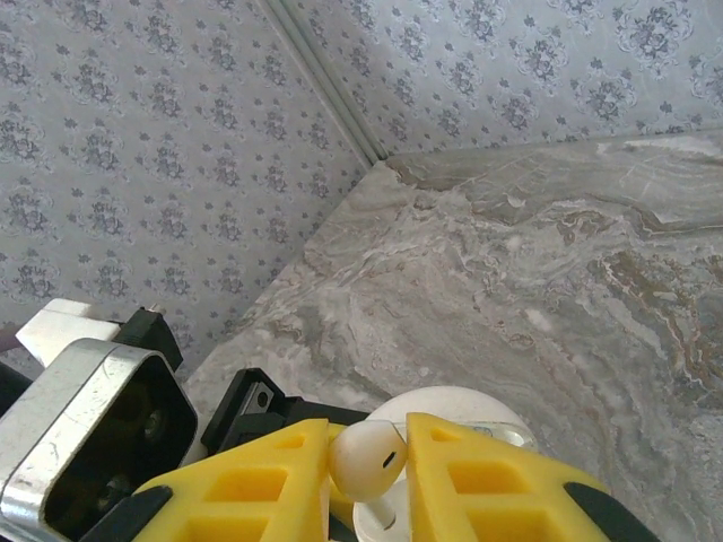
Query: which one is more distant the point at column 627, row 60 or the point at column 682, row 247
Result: point at column 627, row 60
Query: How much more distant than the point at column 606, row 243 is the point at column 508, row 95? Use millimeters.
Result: 170
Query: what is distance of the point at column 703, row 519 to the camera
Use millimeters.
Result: 243
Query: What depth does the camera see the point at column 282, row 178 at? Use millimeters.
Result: 755
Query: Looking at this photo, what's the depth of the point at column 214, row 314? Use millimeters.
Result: 712
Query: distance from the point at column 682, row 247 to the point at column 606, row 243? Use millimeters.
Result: 60
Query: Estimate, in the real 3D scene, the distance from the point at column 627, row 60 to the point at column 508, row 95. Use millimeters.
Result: 148
